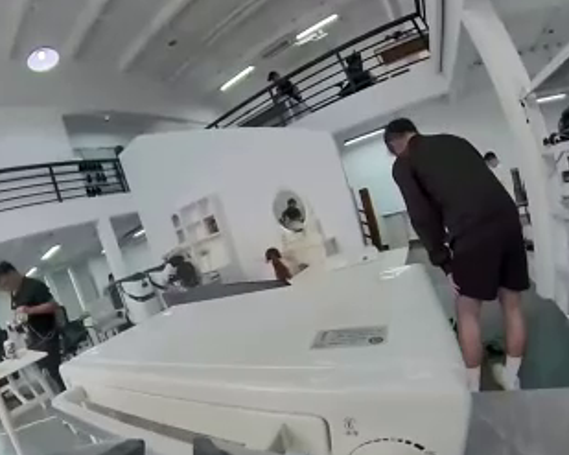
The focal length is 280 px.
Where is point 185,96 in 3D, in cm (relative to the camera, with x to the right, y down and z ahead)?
(-258.7, -393.2, 780.2)

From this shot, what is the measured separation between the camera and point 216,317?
1.085ft

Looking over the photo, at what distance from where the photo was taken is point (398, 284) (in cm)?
28.7

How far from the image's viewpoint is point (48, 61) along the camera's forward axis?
327.3 centimetres

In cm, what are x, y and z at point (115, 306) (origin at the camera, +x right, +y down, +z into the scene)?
(-275.6, 124.5, 388.2)

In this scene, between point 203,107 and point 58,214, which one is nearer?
point 58,214

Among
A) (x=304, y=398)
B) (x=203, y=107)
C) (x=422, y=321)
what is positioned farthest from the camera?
(x=203, y=107)

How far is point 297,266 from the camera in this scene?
3.685 m

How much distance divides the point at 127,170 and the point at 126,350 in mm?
5844

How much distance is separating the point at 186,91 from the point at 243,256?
6.227 meters

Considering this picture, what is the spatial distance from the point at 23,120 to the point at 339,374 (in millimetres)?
6192

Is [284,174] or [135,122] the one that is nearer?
[284,174]

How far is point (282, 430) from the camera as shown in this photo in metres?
0.140

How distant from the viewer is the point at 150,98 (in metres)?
6.595

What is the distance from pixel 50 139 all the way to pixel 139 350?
5916mm

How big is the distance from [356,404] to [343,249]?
366.3 centimetres

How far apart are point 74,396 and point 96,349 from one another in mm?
78

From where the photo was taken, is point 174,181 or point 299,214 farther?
point 174,181

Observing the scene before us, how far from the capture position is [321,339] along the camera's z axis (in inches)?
7.80

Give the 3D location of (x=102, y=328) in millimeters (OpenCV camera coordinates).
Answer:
(-2765, 1509, 3457)

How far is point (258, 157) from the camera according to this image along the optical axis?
4065 mm

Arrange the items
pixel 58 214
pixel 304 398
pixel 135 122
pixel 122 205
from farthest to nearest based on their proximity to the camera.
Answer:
pixel 135 122 > pixel 122 205 > pixel 58 214 > pixel 304 398

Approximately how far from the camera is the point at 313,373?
152 millimetres
